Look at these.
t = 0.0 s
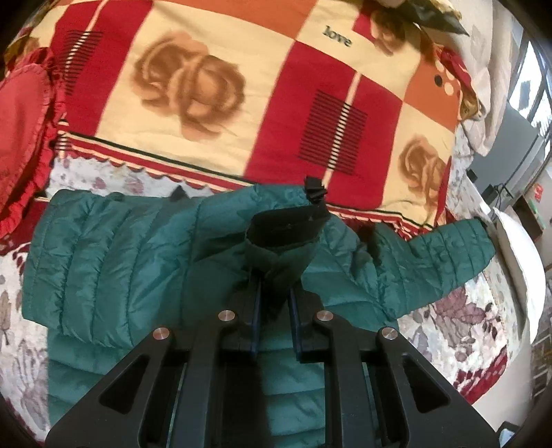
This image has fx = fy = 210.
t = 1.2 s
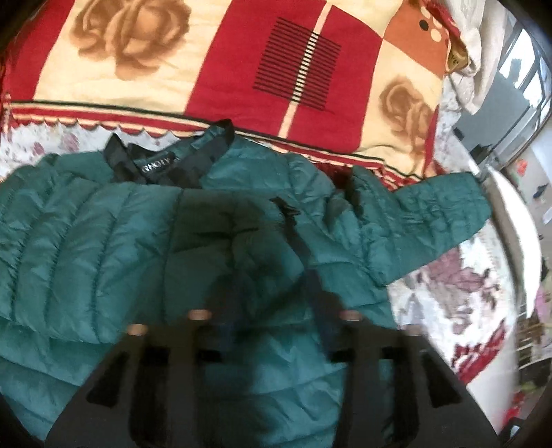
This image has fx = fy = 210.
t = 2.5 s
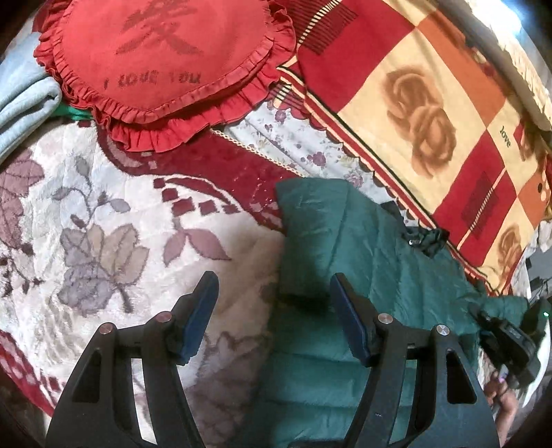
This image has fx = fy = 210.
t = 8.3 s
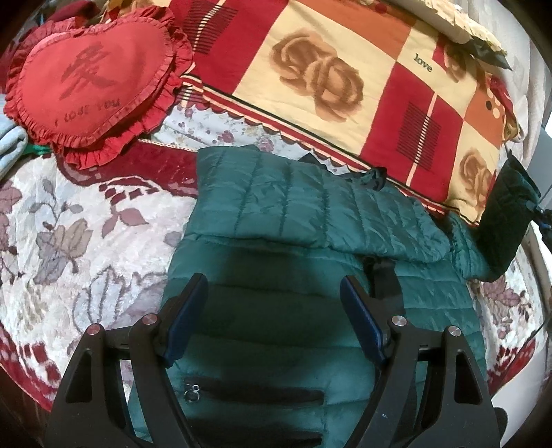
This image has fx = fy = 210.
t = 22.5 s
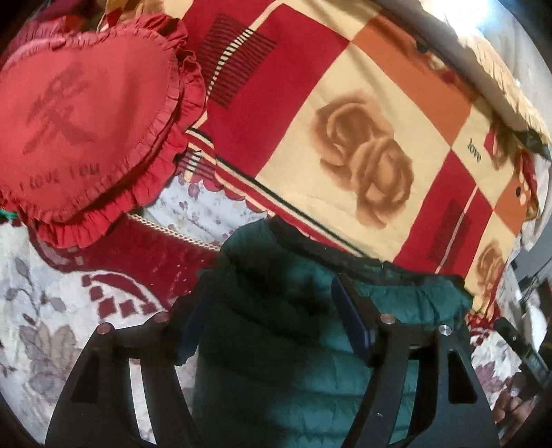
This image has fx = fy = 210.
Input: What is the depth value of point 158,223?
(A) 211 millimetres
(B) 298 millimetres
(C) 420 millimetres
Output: B
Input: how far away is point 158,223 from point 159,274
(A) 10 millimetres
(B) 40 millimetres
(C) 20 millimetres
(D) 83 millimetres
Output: D
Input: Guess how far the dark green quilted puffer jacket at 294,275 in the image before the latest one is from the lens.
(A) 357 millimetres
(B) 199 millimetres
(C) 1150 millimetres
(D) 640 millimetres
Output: B
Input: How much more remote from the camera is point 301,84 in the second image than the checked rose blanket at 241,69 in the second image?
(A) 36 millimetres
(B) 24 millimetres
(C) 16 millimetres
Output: A
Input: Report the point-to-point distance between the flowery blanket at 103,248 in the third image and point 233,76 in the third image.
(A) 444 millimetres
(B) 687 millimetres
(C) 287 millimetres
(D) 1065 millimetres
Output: C
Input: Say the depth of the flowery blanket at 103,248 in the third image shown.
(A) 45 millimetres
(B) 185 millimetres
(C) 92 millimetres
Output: B
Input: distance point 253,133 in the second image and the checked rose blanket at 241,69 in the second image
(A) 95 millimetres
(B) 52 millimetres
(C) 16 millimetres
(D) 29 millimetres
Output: A
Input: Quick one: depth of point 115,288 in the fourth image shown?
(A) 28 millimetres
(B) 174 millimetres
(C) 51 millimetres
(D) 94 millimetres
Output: B
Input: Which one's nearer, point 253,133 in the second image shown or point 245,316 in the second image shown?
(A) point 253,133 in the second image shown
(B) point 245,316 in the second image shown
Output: B
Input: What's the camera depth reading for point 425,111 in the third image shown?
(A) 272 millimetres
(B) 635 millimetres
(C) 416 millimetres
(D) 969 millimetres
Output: A
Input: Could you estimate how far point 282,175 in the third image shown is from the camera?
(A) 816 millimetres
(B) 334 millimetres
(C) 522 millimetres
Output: B
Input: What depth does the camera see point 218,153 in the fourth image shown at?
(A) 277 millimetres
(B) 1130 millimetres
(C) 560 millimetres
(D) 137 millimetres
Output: A
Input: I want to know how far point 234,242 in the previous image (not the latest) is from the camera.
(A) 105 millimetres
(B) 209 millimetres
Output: B
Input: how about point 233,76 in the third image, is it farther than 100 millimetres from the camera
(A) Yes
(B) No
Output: A
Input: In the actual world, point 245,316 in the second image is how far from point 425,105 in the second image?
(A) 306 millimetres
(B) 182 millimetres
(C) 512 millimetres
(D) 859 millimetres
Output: C
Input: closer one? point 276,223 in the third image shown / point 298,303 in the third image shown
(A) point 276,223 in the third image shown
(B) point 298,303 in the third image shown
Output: B
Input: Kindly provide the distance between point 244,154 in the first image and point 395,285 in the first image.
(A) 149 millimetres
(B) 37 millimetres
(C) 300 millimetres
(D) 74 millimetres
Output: C
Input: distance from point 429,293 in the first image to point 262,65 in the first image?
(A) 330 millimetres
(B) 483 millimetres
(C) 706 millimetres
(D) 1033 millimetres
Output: B
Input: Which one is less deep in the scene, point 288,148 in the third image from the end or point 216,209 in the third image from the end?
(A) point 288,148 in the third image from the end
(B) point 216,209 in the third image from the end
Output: B
